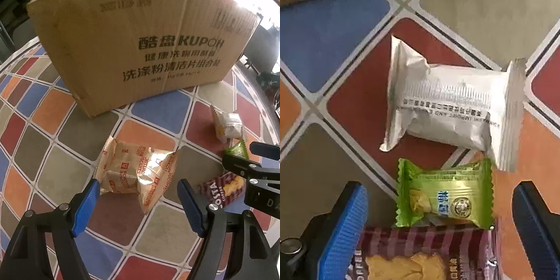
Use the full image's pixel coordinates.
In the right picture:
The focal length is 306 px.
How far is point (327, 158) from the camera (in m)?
0.150
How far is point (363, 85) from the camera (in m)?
0.156
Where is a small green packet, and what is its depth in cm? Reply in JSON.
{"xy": [445, 200], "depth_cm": 12.4}
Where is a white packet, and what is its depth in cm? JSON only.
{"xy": [450, 106], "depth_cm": 12.1}
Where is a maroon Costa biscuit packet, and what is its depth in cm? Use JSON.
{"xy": [426, 274], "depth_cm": 12.4}
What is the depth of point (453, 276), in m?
0.122
